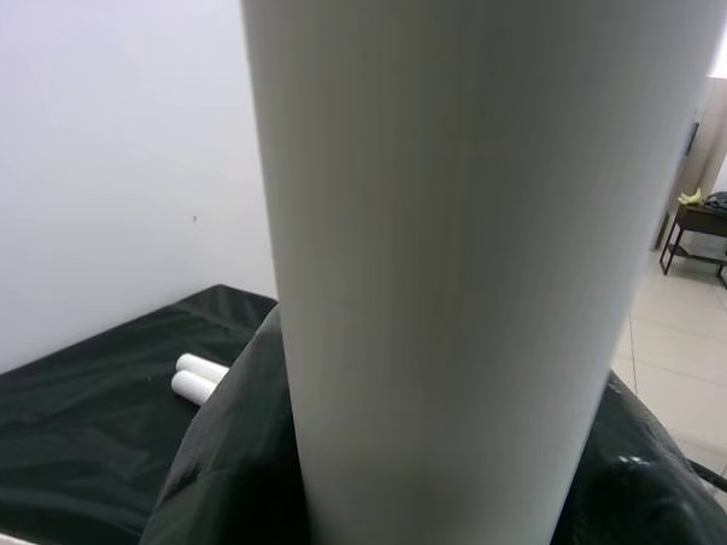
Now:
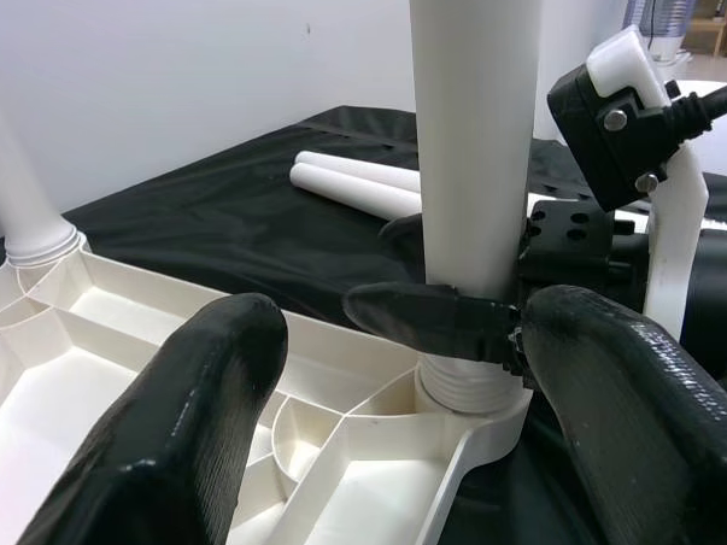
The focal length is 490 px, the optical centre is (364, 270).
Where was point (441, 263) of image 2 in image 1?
out of view
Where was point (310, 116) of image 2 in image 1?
[189, 295]
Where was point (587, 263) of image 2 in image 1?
out of view
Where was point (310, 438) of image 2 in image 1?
out of view
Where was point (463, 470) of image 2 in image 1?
out of view
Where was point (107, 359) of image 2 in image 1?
out of view
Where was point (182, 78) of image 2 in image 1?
[64, 271]
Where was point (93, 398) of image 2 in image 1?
out of view
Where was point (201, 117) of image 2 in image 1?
[78, 305]
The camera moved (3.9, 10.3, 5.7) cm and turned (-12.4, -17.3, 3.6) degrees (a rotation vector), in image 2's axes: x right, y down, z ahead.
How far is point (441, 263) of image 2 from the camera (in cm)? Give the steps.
Same point in image 1: out of view, so can't triangulate
Depth by eye ≈ 18.6 cm
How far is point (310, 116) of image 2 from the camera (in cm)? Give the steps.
Same point in image 1: (189, 295)
Lens distortion: small
With the camera's turn undone = (189, 295) rotated by (12.4, 17.3, -3.6) degrees = (342, 195)
Disparity in y = 195 - 116 = 79 px
Pixels from centre = 195 - 270 = -75 px
Depth = (focal length × move down - pixels from centre × move ahead) / disparity = (490 × 10.3 - (-75) × 5.7) / 79 = (5047 - (-427.5)) / 79 = 5474.5 / 79 = 69.3 cm
